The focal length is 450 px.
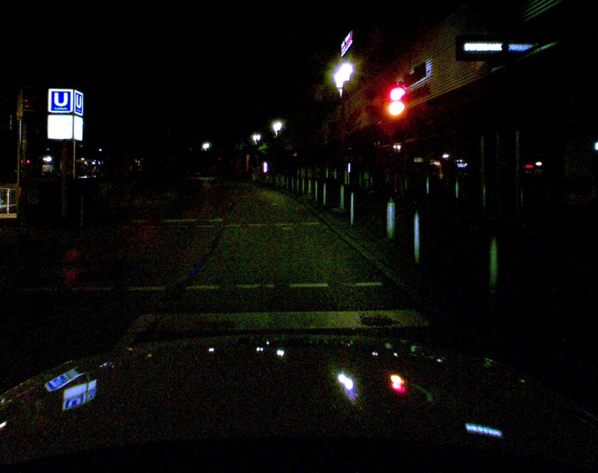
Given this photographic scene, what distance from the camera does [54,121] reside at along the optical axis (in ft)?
39.7

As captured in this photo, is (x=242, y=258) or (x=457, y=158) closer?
(x=242, y=258)

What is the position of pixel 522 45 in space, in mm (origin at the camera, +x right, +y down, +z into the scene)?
(3787, -3180, 7428)

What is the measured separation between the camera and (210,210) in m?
15.7

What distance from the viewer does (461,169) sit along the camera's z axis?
14053mm

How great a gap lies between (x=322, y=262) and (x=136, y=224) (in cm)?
708

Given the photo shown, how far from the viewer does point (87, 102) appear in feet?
51.4

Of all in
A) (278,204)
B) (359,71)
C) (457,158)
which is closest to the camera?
(457,158)

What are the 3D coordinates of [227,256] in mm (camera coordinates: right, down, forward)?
(-1236, 336, 7735)

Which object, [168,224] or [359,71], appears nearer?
[168,224]

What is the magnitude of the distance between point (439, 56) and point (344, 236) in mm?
5503

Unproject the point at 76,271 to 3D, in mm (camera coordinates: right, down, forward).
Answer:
(-3344, 524, 6671)

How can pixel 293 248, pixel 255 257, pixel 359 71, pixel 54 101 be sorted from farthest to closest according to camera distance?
1. pixel 359 71
2. pixel 54 101
3. pixel 293 248
4. pixel 255 257

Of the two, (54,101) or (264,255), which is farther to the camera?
(54,101)

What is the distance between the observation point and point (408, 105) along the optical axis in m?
13.6

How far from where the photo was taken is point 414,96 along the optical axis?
13.1 m

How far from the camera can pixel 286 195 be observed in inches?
923

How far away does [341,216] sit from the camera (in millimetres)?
13088

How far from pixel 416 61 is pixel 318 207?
5.54 meters

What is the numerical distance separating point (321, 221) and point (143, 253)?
542 centimetres

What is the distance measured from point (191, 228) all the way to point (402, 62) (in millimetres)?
8682

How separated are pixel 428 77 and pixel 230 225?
6.74m

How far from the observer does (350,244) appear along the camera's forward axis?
29.1ft
